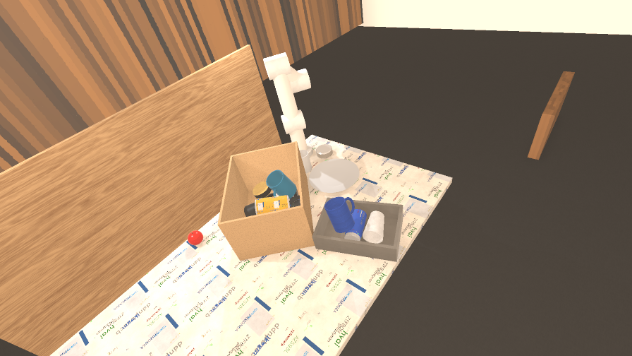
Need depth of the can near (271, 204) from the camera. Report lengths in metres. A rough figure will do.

1.1 meters

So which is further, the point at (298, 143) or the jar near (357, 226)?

The point at (298, 143)

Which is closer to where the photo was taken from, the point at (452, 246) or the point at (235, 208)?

The point at (235, 208)

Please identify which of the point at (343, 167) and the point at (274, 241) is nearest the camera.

The point at (274, 241)

